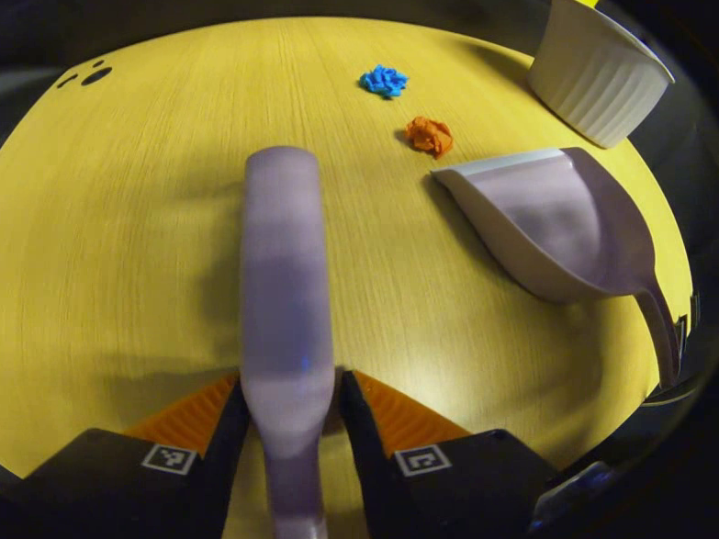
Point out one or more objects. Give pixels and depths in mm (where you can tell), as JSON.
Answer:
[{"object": "lilac broom", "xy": [283, 283]}, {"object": "wooden worktop", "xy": [92, 264], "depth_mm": 139}, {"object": "lilac dustpan", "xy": [556, 223]}]

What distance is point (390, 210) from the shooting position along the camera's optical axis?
19.3 centimetres

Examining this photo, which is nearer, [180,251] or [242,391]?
[242,391]

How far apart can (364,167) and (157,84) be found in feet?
0.838

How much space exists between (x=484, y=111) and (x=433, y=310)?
0.819 ft

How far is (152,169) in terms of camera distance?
0.168 meters

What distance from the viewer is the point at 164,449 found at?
0.194 feet

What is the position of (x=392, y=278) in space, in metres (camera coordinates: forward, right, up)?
(0.177, 0.020, -0.006)

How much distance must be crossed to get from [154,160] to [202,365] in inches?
7.02

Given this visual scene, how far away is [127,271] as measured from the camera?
14.4 centimetres

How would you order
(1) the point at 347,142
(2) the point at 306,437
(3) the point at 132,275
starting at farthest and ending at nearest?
(1) the point at 347,142 → (3) the point at 132,275 → (2) the point at 306,437

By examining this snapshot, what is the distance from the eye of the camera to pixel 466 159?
0.732 ft

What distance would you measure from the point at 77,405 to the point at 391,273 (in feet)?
0.779

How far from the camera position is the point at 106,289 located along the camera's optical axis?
0.137 metres

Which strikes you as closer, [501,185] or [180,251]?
[180,251]

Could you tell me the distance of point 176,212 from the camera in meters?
0.163

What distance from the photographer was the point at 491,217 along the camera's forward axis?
18.4cm

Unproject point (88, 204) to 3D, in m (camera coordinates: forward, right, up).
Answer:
(0.150, -0.206, 0.056)
